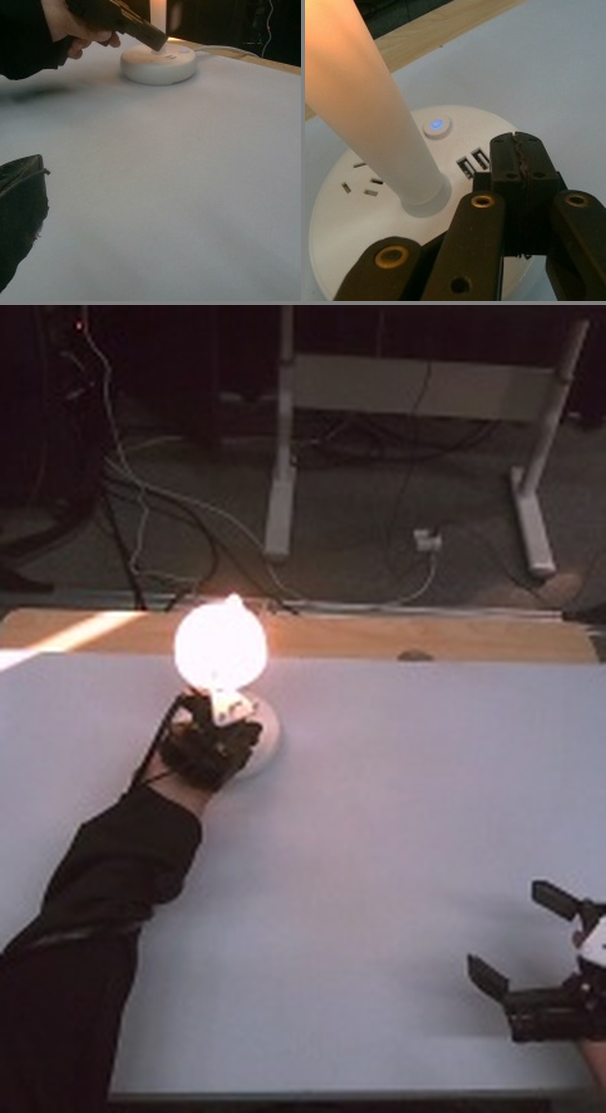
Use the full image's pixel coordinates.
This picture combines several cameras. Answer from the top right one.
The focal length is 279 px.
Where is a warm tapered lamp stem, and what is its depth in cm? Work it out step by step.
Pixel: (369, 101)
Edges: (315, 113), (378, 53)
Span in pixels = √((378 - 315)² + (113 - 53)²) = 87 px
Physical span ≈ 2.3 cm
Distance = focal length · physical span / span in pixels = 279 · 2.3 / 87 = 7.4 cm
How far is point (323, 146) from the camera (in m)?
0.198
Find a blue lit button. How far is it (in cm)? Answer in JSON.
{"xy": [436, 125], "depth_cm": 15.4}
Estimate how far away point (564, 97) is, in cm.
19.5
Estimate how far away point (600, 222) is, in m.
0.066
